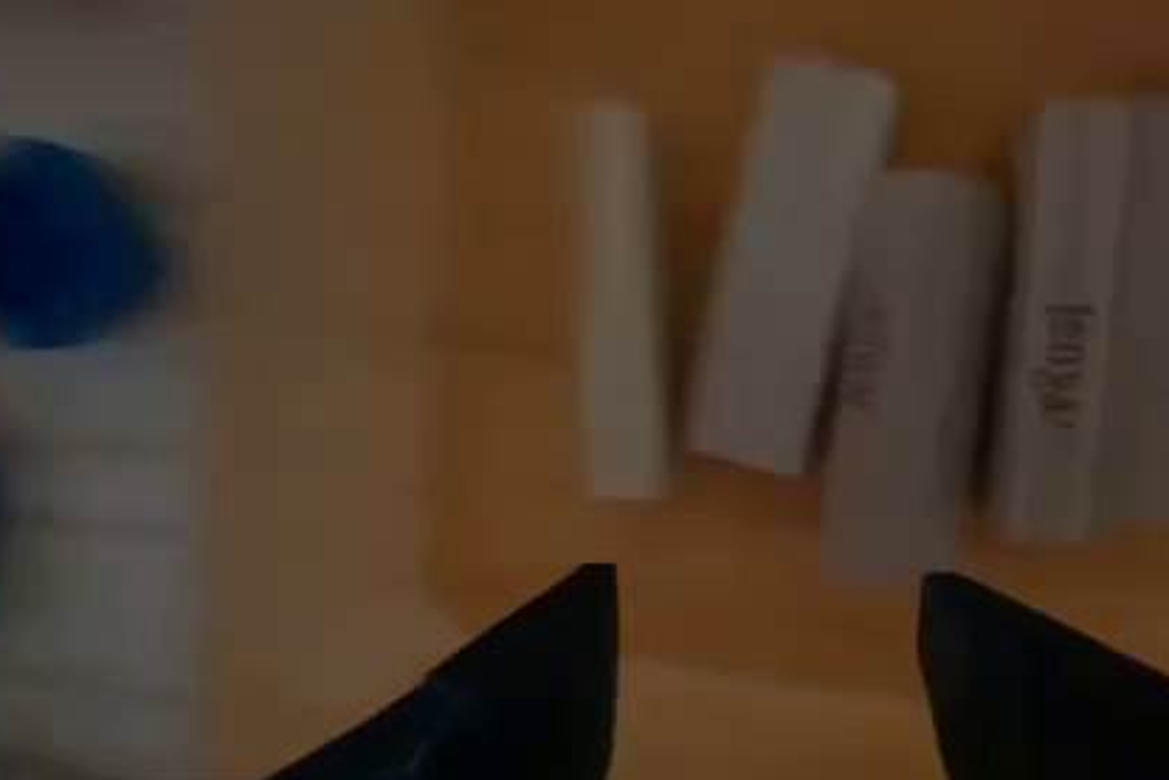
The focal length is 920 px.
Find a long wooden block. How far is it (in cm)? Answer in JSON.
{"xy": [818, 142], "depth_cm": 16.7}
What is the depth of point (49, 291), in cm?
18.9
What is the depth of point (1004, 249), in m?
0.163
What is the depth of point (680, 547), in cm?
20.0
